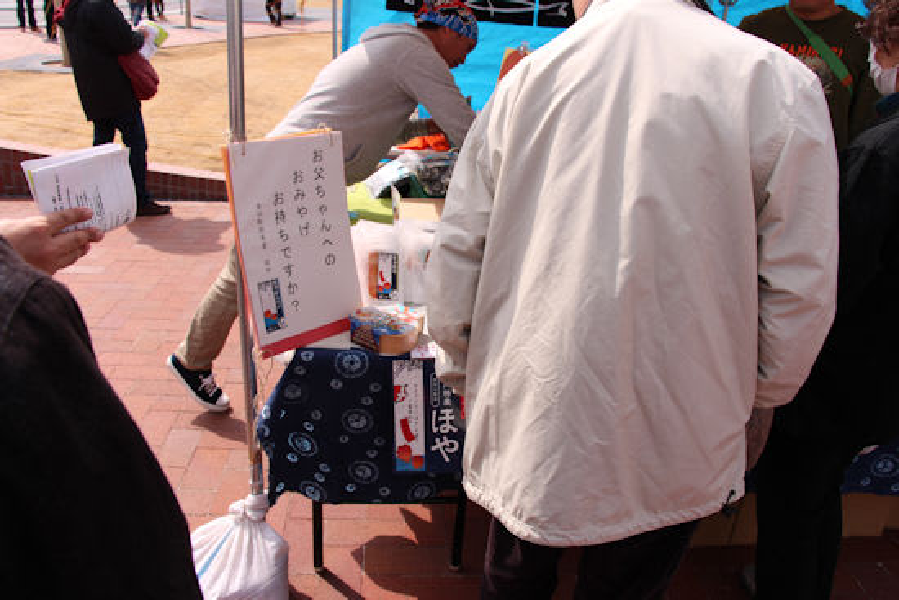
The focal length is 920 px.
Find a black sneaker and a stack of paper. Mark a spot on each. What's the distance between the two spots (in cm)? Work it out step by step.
Black sneaker: pixel (200, 386), depth ≈ 262.7 cm
Stack of paper: pixel (85, 183), depth ≈ 158.9 cm
Difference across the image ≈ 45.8 cm
Depth difference = 262.7 - 158.9 = 103.8 cm
Distance = √(difference across the image² + depth difference²) = √(45.8² + 103.8²) = 113.5 cm
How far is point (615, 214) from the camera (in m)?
1.435
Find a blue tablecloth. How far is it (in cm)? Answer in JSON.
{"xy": [355, 430], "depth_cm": 196.9}
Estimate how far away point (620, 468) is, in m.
1.500
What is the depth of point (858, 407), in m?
1.736
